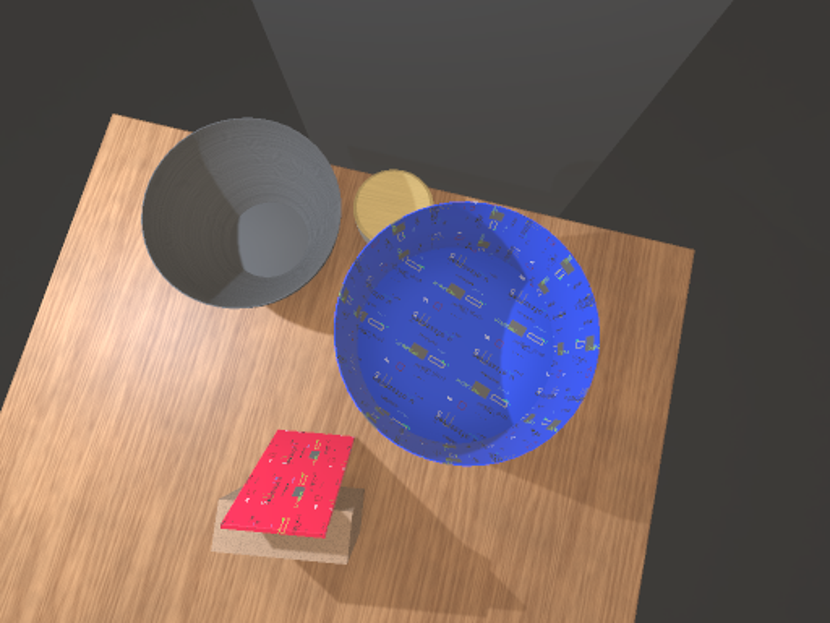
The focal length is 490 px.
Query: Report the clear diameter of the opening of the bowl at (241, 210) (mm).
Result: 182mm
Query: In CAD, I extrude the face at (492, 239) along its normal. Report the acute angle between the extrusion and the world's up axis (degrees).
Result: 88°
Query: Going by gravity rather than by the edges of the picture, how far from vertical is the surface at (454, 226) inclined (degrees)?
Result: 2°
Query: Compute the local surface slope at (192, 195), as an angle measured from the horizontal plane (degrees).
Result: 60°
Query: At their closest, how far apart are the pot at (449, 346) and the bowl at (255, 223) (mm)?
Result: 31mm
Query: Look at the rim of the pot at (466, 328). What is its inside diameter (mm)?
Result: 217mm
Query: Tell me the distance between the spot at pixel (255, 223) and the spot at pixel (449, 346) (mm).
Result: 252mm
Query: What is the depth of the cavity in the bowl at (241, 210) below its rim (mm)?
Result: 87mm
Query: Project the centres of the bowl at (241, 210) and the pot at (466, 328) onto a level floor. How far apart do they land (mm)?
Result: 232mm
